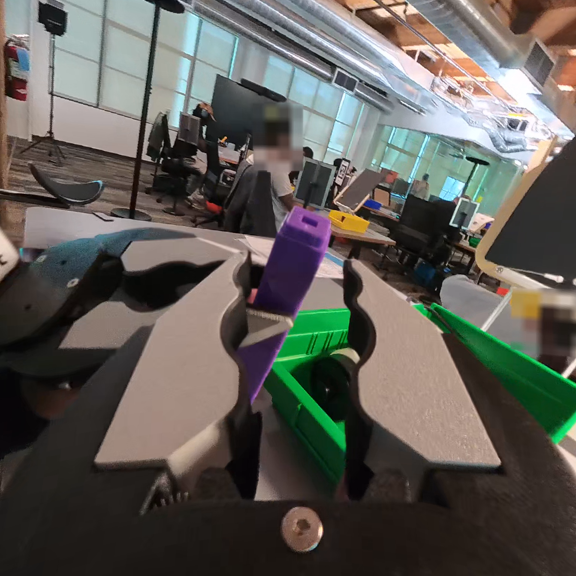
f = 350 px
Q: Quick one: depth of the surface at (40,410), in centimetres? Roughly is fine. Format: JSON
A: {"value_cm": 19}
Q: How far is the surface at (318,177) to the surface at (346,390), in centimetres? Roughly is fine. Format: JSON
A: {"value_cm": 251}
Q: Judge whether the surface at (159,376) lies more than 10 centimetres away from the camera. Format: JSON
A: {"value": false}
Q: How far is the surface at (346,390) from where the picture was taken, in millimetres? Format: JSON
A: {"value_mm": 331}
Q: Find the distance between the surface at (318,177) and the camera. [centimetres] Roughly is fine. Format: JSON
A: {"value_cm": 265}
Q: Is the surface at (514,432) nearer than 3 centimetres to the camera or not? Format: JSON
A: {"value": false}
